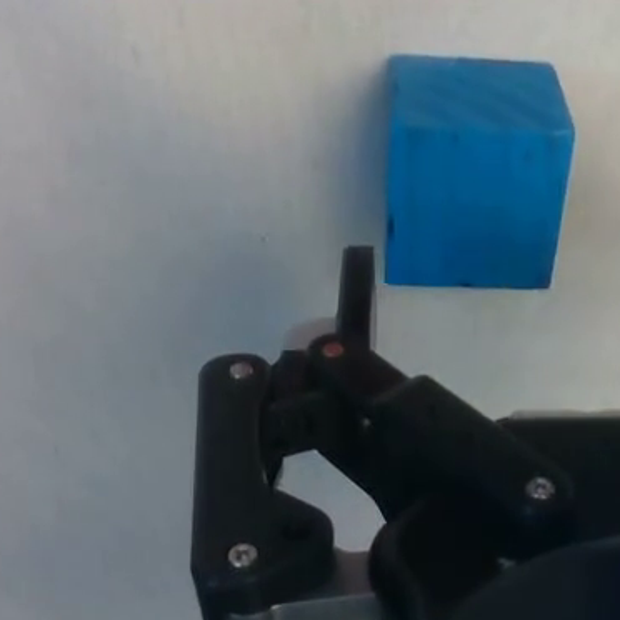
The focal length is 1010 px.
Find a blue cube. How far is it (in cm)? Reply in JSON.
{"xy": [482, 127], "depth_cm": 26.9}
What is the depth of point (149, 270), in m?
0.349
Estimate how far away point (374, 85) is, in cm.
30.9
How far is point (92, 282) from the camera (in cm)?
35.2
